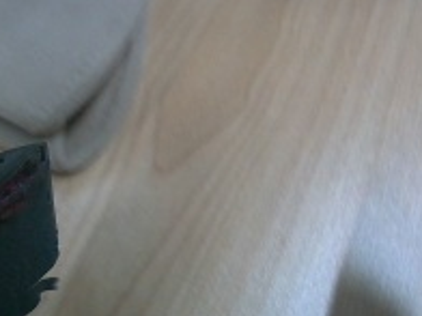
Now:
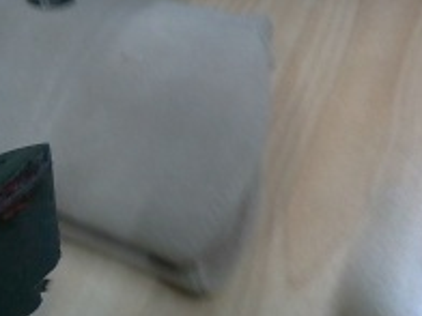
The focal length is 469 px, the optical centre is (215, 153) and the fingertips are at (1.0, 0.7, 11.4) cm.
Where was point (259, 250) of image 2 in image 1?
[128, 139]
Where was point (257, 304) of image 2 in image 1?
[118, 186]
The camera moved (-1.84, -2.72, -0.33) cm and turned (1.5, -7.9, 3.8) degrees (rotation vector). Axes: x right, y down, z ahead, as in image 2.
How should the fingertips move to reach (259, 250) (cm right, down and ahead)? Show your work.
Same point in image 1: (128, 139)
Lens distortion: small
Corrected for the turn = (128, 139) rotated by (-1.5, 7.9, -3.8) degrees = (193, 155)
Disparity in y = 155 - 250 = -95 px
Pixels from centre = 155 - 153 = 2 px
Depth = (focal length · move down - pixels from centre · move ahead) / disparity = (469 · (-2.72) - 2 · (-0.33)) / (-95) = (-1275.68 - (-0.66)) / (-95) = -1275.02 / (-95) = 13.4 cm
Right of the camera = (x - centre x) · depth / focal length = (259 - 215) · 13.4 / 469 = 1.3 cm
Down from the camera = (y - centre y) · depth / focal length = (250 - 153) · 13.4 / 469 = 2.8 cm
Offset = (right, down, depth) - fingertips = (1.3, 2.8, 13.4) - (1.0, 0.7, 11.4) = (0.3, 2.1, 2.0) cm
If I closed now, would that point be between the fingertips? no
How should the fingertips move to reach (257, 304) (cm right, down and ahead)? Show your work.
Same point in image 1: (118, 186)
Lens distortion: small
Corrected for the turn = (118, 186) rotated by (-1.5, 7.9, -3.8) degrees = (187, 202)
Disparity in y = 202 - 304 = -102 px
Pixels from centre = 202 - 153 = 49 px
Depth = (focal length · move down - pixels from centre · move ahead) / disparity = (469 · (-2.72) - 49 · (-0.33)) / (-102) = (-1275.68 - (-16.17)) / (-102) = -1259.51 / (-102) = 12.3 cm
Right of the camera = (x - centre x) · depth / focal length = (257 - 215) · 12.3 / 469 = 1.1 cm
Down from the camera = (y - centre y) · depth / focal length = (304 - 153) · 12.3 / 469 = 4.0 cm
Offset = (right, down, depth) - fingertips = (1.1, 4.0, 12.3) - (1.0, 0.7, 11.4) = (0.1, 3.3, 0.9) cm
If I closed now, would that point be between the fingertips? no
